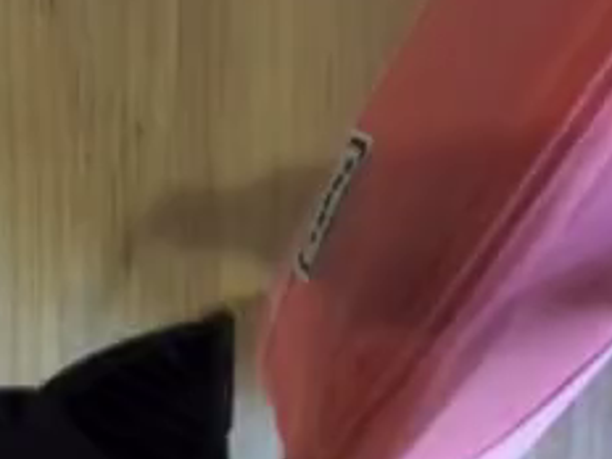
From where this photo was taken, how far away is the point at (391, 40) in cm? A rough figure will do. Leave out the unit. Answer: 28
Any idea how far the point at (278, 286) is from the point at (238, 130) in cm? A rough figure will do. Leave out the unit. Answer: 5
From the camera's point of view, is the point at (54, 164) more than 60 centimeters away? Answer: No.
